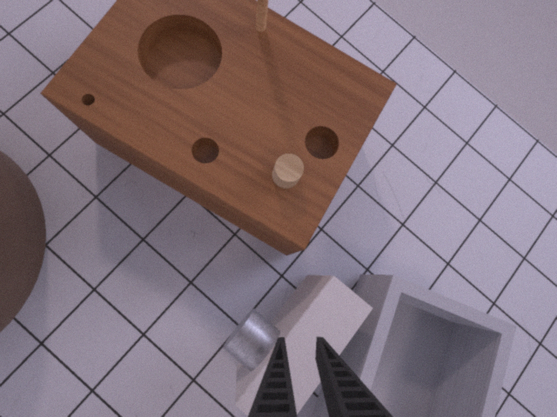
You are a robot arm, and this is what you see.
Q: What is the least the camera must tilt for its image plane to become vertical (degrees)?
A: 78
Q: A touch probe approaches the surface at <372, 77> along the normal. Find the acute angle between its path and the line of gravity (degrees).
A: 0
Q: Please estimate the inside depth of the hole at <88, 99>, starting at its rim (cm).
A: 0.7
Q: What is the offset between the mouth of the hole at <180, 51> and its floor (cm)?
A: 1.4
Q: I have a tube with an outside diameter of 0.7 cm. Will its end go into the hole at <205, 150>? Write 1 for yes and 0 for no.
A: 1
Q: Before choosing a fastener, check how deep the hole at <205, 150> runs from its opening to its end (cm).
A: 1.0
